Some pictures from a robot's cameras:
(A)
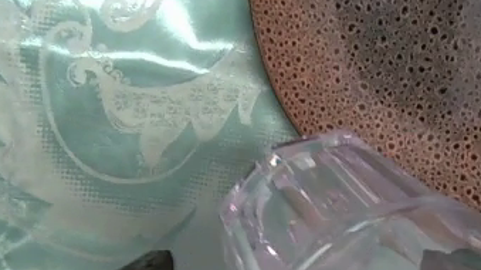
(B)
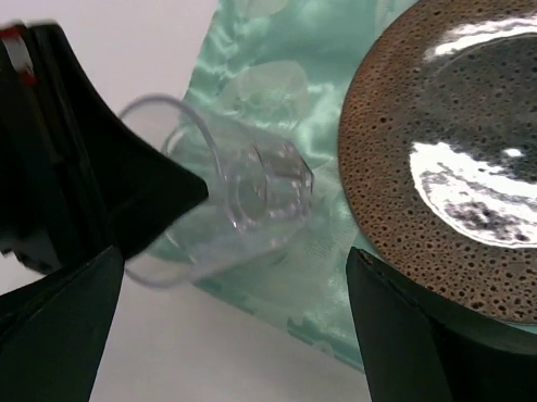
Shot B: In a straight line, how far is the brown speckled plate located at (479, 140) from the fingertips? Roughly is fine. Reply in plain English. The brown speckled plate located at (479, 140) lies roughly 0.23m from the fingertips.
